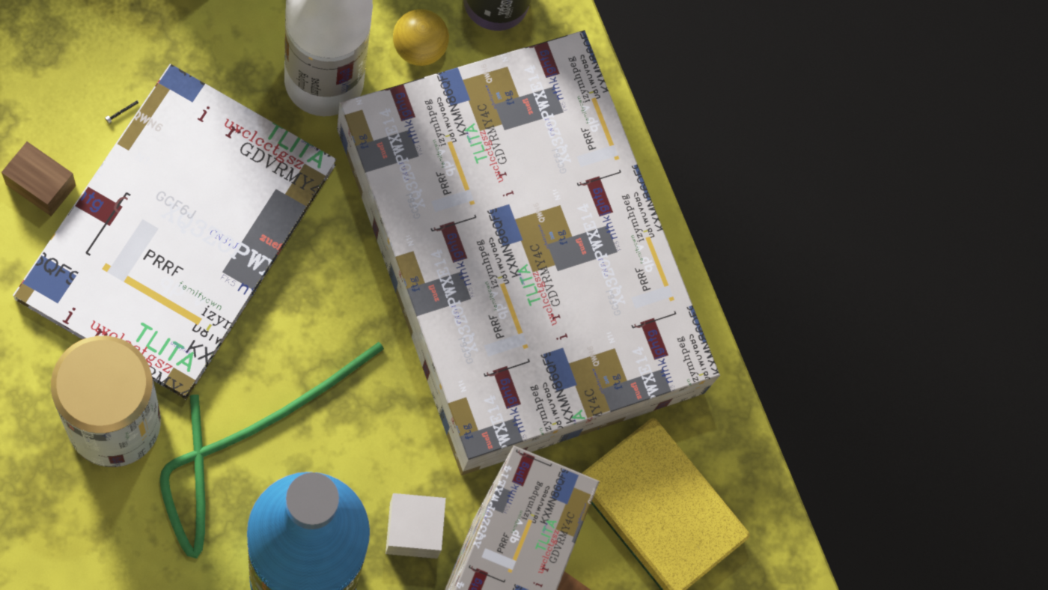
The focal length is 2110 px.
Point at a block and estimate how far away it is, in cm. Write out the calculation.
Location: (39, 178)
Edge pixels: (11, 159), (66, 197)
Apparent size = sqrt((66 - 11)^2 + (197 - 159)^2) = 67 px
True size ≈ 4.6 cm
Distance = focal length * true size / apparent size = 2110 * 4.6 / 67 = 144.9 cm
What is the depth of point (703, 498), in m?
1.511
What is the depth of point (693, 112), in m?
2.397
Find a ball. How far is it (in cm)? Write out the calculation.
Location: (421, 37)
Edge pixels: (393, 37), (448, 37)
Apparent size = 448 - 393 = 55 px
True size ≈ 4.1 cm
Distance = focal length * true size / apparent size = 2110 * 4.1 / 55 = 157.3 cm
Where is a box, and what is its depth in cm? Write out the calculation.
Location: (524, 250)
Edge pixels: (462, 66), (592, 430)
Apparent size = sqrt((592 - 462)^2 + (430 - 66)^2) = 387 px
True size ≈ 28.3 cm
Distance = focal length * true size / apparent size = 2110 * 28.3 / 387 = 154.3 cm
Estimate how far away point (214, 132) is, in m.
1.556
